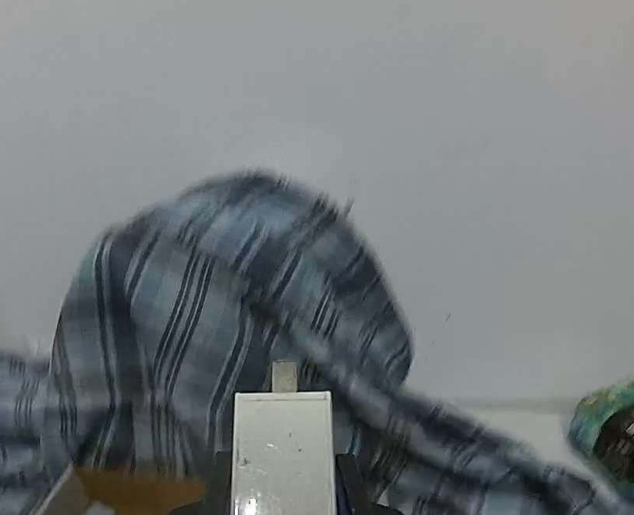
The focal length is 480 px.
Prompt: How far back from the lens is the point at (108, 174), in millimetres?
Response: 409 mm.

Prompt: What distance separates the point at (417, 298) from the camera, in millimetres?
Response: 426 mm.

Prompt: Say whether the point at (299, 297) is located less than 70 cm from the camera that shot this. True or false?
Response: True.

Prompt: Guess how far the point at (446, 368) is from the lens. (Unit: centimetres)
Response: 44.4 cm.

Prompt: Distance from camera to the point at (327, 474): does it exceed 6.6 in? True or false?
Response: False.

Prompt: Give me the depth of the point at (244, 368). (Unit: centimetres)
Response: 28.2 cm.

